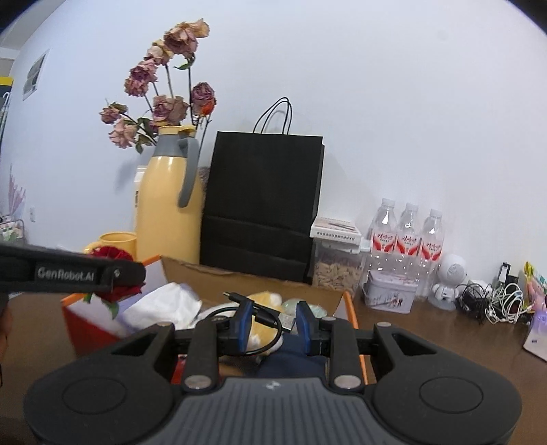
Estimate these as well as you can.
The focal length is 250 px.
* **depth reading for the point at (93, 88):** 73.5cm
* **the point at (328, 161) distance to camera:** 59.4cm
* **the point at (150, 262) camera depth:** 39.6cm
